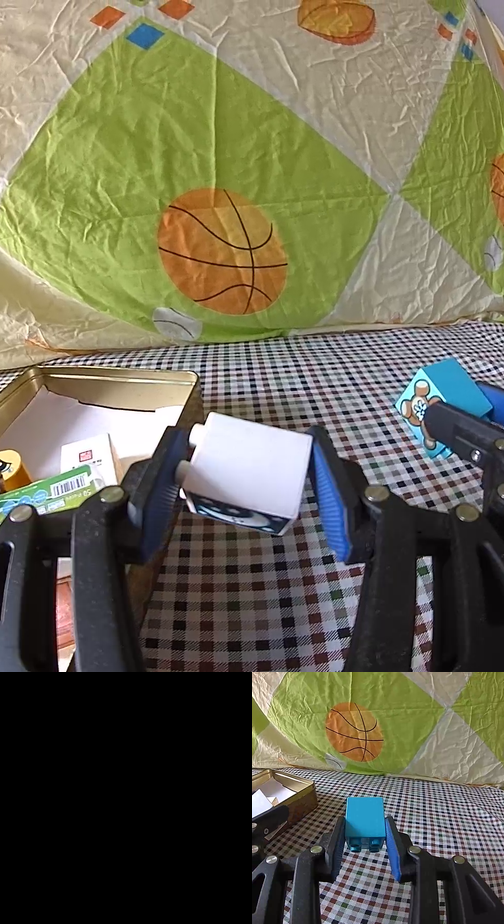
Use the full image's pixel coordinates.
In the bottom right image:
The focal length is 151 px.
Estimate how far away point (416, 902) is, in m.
0.042
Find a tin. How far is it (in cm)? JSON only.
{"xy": [293, 782], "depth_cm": 32.8}
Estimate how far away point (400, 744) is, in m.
0.363
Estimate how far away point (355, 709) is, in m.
0.344
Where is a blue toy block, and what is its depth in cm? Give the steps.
Pixel: (364, 817)
Endpoints: (365, 797), (365, 849)
Apparent size = 849 - 797 = 52 px
Real size ≈ 4.3 cm
Distance from the camera = focal length × real size / apparent size = 151 × 4.3 / 52 = 12.5 cm
